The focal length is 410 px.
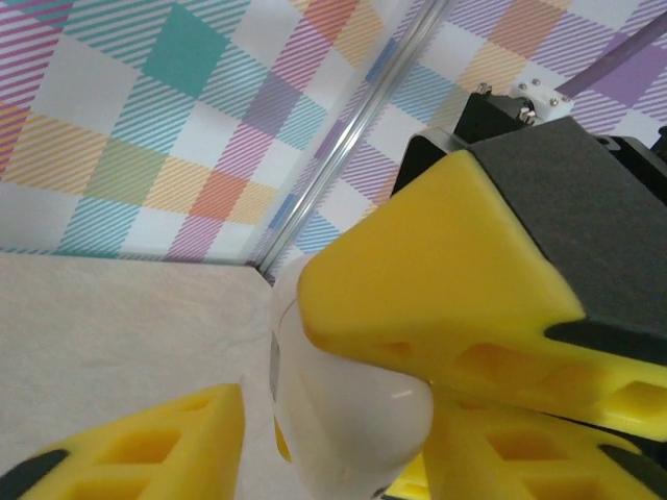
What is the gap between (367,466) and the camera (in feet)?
0.232

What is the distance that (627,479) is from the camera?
0.054 meters

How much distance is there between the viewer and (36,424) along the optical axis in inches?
13.06

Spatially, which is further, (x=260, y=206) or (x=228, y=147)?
(x=260, y=206)

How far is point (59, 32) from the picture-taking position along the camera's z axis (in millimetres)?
400

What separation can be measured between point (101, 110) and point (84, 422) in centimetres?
34.0

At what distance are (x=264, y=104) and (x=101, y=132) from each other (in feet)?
0.815

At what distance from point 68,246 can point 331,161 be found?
493 mm

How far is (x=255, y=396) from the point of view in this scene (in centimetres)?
52.2

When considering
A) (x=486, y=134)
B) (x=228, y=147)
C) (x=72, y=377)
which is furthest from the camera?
(x=228, y=147)

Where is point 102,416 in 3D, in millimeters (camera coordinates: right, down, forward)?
(-206, 151, 372)

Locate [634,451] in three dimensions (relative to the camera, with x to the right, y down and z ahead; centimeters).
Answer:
(4.6, 3.0, 6.1)

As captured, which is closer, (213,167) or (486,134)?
(486,134)

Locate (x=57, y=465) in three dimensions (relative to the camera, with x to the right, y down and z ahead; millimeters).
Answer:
(-41, 32, 61)

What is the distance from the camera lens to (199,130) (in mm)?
589

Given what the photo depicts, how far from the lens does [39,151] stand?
0.452 m

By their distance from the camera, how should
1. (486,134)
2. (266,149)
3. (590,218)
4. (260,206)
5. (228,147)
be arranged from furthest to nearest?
1. (260,206)
2. (266,149)
3. (228,147)
4. (486,134)
5. (590,218)

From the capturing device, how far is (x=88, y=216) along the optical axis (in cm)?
54.2

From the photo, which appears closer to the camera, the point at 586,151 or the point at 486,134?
the point at 586,151

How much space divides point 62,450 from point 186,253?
0.695 metres

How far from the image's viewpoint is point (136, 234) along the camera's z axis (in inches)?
24.41

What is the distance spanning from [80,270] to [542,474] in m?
0.582

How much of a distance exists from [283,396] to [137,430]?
28 millimetres
